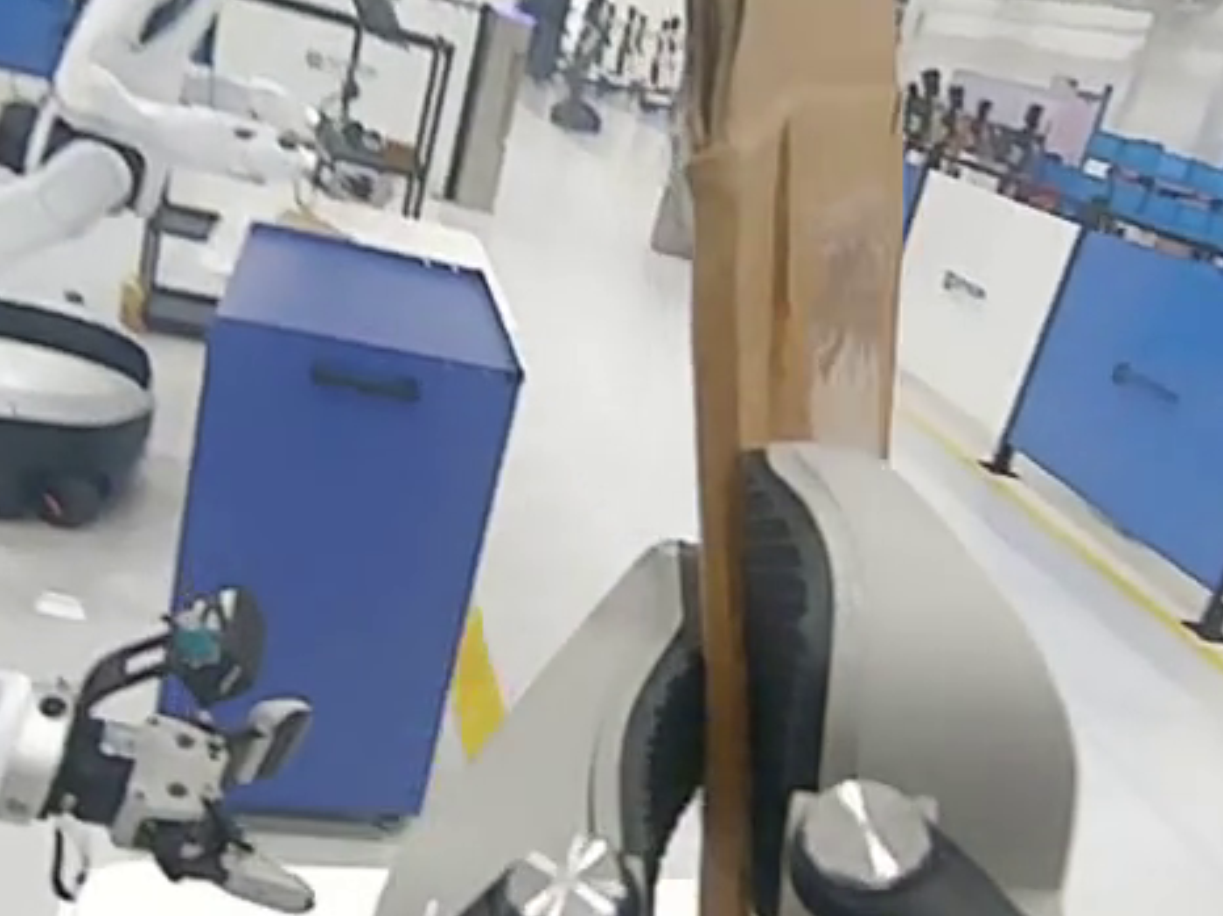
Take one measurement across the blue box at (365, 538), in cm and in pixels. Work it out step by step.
Actual size: about 40.5 cm
Endpoints: (186, 499), (478, 563)
Size in the image = sqrt((478 - 186)^2 + (563 - 499)^2) = 299 px
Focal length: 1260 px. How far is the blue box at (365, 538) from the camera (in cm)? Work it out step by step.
Depth = focal length * actual size / size in the image = 1260 * 40.5 / 299 = 170.7 cm
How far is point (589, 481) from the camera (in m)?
4.092
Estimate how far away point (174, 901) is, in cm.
88.8
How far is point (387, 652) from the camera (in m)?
1.815
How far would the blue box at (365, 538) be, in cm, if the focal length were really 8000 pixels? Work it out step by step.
Depth = focal length * actual size / size in the image = 8000 * 40.5 / 299 = 1083.6 cm
